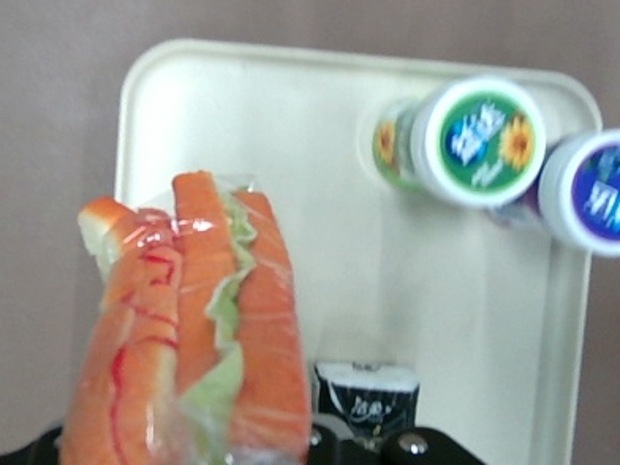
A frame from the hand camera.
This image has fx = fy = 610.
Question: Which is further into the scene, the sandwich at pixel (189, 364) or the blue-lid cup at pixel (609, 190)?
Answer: the blue-lid cup

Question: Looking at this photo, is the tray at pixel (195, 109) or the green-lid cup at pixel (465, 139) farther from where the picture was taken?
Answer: the tray

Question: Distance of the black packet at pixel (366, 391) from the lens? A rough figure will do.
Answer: 32 cm

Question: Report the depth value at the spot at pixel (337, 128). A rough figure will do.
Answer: 33 cm

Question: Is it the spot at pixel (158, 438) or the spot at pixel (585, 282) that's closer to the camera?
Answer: the spot at pixel (158, 438)

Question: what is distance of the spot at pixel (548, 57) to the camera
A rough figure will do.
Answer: 35 cm

